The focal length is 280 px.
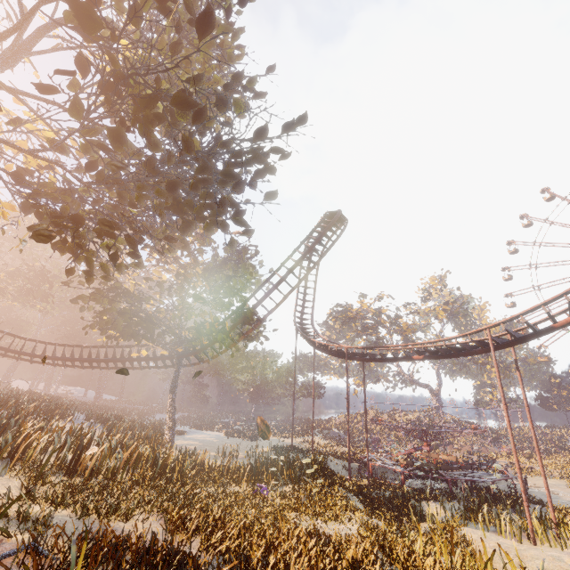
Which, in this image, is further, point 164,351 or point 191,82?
point 164,351

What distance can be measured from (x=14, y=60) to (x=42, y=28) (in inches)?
58.8

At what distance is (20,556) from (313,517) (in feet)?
29.4

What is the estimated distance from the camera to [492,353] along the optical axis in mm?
15156

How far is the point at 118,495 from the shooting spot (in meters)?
7.83

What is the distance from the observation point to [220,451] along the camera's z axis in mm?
25609

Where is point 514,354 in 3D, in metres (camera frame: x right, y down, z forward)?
(12.94, 3.94, 16.08)

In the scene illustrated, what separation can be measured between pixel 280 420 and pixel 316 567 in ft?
207

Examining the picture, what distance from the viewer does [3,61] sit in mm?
6035

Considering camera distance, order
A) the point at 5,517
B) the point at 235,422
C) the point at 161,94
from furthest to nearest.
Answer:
the point at 235,422 > the point at 5,517 > the point at 161,94

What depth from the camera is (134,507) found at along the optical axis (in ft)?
22.5

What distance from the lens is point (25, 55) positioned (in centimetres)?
657

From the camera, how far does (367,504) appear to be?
54.4 feet

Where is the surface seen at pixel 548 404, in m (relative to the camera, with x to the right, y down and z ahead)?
(61.41, 27.95, 66.50)

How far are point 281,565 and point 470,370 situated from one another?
73.6m

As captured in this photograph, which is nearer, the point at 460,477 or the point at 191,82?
the point at 191,82

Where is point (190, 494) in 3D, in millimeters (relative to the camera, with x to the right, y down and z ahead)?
(-3372, 7457, 10133)

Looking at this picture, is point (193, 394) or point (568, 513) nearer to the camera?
point (568, 513)

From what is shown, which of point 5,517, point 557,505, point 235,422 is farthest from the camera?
point 235,422

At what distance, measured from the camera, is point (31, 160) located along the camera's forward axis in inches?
369

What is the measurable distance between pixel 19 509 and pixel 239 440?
98.9 ft

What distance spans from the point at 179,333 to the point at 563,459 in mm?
53078

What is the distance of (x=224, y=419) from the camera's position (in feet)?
197
